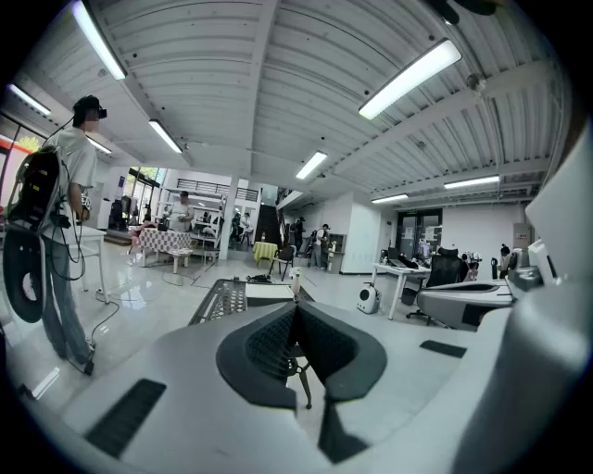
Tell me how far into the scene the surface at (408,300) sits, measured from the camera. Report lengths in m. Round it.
2.3 m
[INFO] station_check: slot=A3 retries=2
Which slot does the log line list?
The log lists slot A3.
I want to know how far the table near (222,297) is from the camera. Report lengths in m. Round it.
0.7 m
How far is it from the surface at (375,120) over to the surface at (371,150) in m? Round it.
0.6 m
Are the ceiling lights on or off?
The ceiling lights are on.
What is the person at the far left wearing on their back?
a black backpack
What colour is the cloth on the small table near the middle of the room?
The cloth is yellow.
